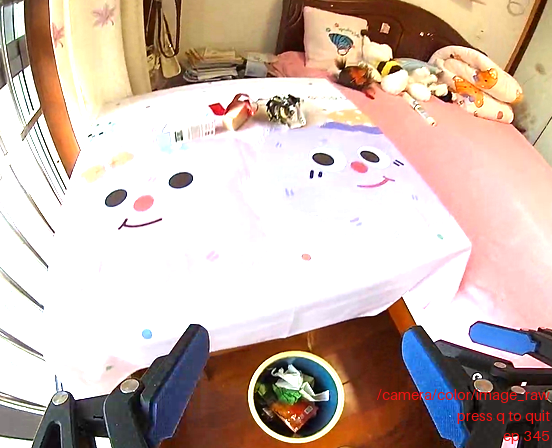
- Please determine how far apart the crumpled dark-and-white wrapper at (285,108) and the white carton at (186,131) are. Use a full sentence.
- In the real scene, the crumpled dark-and-white wrapper at (285,108) and the white carton at (186,131) are separated by 18.8 centimeters, point to point.
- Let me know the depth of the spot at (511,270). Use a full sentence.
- The distance between the lens and the spot at (511,270) is 52.0 centimeters.
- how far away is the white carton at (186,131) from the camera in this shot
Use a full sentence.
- The camera depth at the white carton at (186,131) is 46.8 centimeters.
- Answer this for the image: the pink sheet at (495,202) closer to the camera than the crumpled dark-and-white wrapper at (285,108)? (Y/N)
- N
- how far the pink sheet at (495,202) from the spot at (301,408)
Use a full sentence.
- As the crow flies, the pink sheet at (495,202) to the spot at (301,408) is 90.0 centimeters.
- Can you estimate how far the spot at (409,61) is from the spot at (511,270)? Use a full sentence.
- The spot at (409,61) lies at a distance from the spot at (511,270) of about 133.2 centimeters.
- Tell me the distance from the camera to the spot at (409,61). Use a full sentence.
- Measured from the camera, the spot at (409,61) is 127.5 centimeters away.
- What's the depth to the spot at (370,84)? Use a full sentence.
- The distance from the camera to the spot at (370,84) is 105.8 centimeters.
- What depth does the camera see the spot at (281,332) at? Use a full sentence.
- Measured from the camera, the spot at (281,332) is 36.4 centimeters away.
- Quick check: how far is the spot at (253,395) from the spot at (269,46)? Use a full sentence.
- The spot at (253,395) and the spot at (269,46) are 164.8 centimeters apart.
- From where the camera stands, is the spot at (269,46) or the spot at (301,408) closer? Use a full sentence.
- Looking at the spot at (269,46) and the spot at (301,408), the camera sits closer to the spot at (301,408).
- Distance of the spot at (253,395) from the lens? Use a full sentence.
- Measured from the camera, the spot at (253,395) is 54.9 centimeters away.
